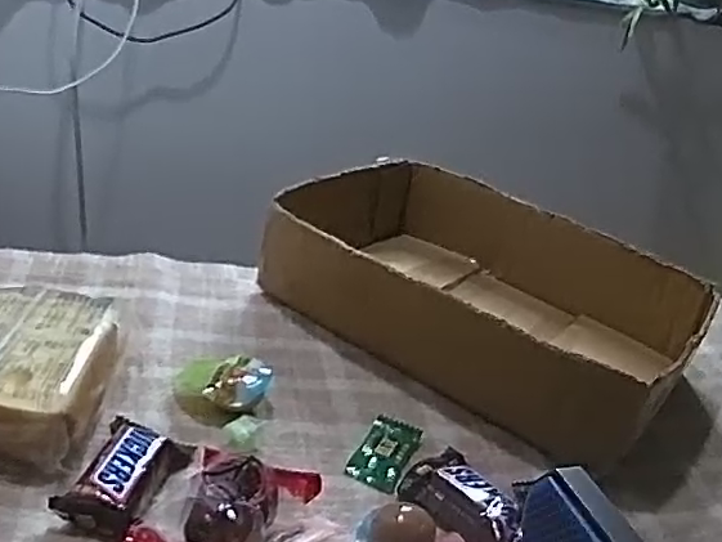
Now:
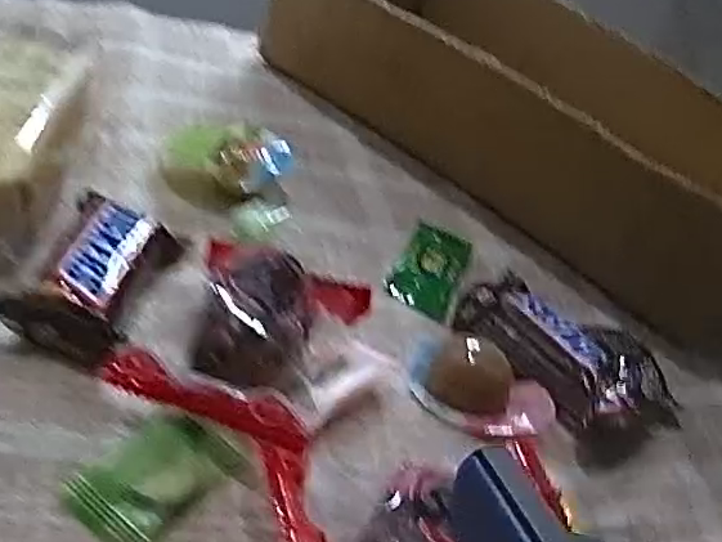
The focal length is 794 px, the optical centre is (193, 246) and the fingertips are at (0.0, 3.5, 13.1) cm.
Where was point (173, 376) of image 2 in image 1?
out of view
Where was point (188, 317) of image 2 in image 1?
[186, 504]
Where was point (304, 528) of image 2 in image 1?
out of view
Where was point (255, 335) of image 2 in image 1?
[223, 514]
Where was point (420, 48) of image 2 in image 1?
[374, 276]
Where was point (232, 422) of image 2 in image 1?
out of view
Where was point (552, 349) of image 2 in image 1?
[470, 506]
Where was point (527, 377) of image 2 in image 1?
[449, 529]
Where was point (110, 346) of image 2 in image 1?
[128, 527]
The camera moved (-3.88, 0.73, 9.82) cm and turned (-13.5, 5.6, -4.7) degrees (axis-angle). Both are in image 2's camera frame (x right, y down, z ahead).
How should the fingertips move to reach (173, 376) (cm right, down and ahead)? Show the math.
Match in image 1: out of view, so can't triangulate
Depth by eye ≈ 20.1 cm
Right of the camera = (x − centre x) × depth ÷ focal length = (173 − 193) × 20.1 ÷ 794 = -0.5 cm
Down from the camera = (y − centre y) × depth ÷ focal length = (376 − 246) × 20.1 ÷ 794 = 3.3 cm
From the fingertips = (right, down, depth) − fingertips = (-0.5, 3.3, 20.1) − (0.0, 3.5, 13.1) = (-0.5, -0.2, 7.0) cm
If I closed now, would that point be between the fingertips? no
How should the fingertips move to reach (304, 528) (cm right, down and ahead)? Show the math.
Match in image 1: out of view, so can't triangulate
Depth by eye ≈ 17.0 cm
Right of the camera ≈ 2.5 cm
Down from the camera ≈ 6.4 cm
From the fingertips = (right, down, depth) − fingertips = (2.5, 6.4, 17.0) − (0.0, 3.5, 13.1) = (2.5, 2.9, 3.9) cm
If I closed now, would that point be between the fingertips? no
